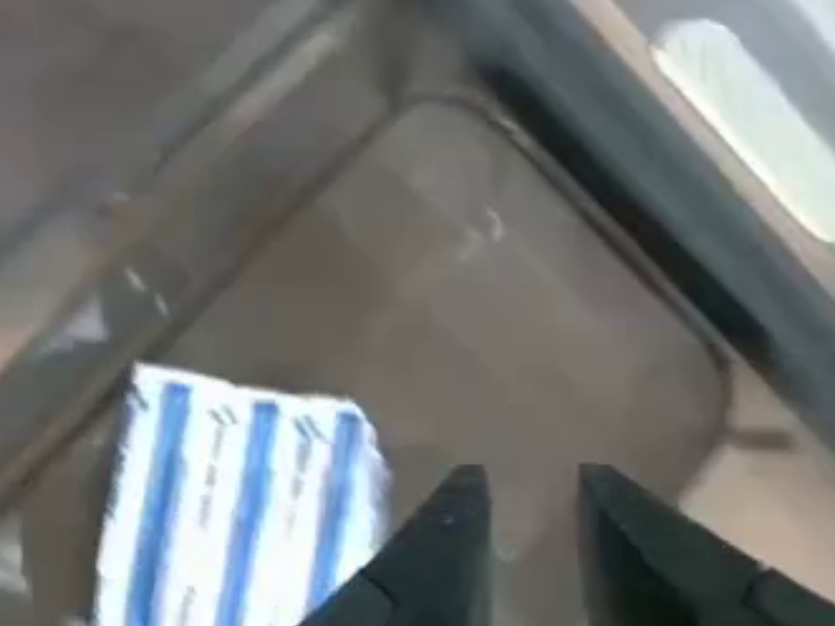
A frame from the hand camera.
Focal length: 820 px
Input: What horizontal direction, left or right, takes the blue-striped packet seen at x=230, y=549 to the grey bin seen at x=551, y=248 in this picture?
Output: Right
Input: i'm wondering: would 0.06 m forward take the fingertips past the grey bin seen at x=551, y=248? Answer yes or no.
Output: No
Input: which way does the blue-striped packet seen at x=230, y=549 move in the image to get to the grey bin seen at x=551, y=248, up or down?
Output: Up
